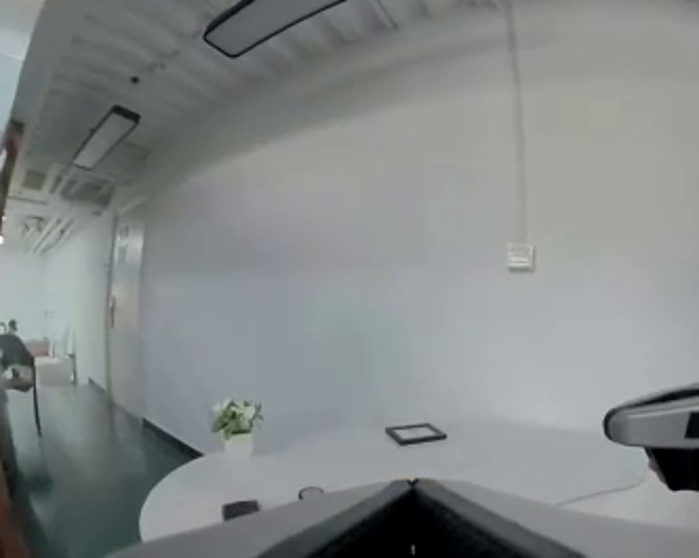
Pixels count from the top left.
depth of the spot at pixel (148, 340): 2.54 meters
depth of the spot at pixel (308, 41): 1.69 meters
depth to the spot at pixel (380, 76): 1.51 meters
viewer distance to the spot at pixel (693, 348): 0.64 meters
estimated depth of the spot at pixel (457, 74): 1.27 meters
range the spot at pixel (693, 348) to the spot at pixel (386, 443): 1.06 meters
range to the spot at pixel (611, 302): 0.83 meters
